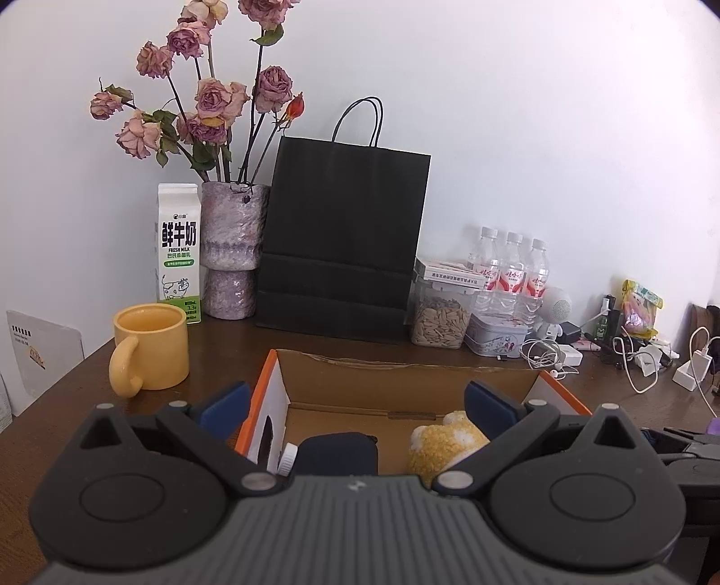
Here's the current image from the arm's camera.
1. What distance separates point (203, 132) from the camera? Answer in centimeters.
39.4cm
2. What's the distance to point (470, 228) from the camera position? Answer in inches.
25.1in
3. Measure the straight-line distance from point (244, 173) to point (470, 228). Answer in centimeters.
43.5cm
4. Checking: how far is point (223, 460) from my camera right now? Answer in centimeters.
6.5cm
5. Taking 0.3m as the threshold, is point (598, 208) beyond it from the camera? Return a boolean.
true
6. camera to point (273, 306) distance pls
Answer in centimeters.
55.5cm
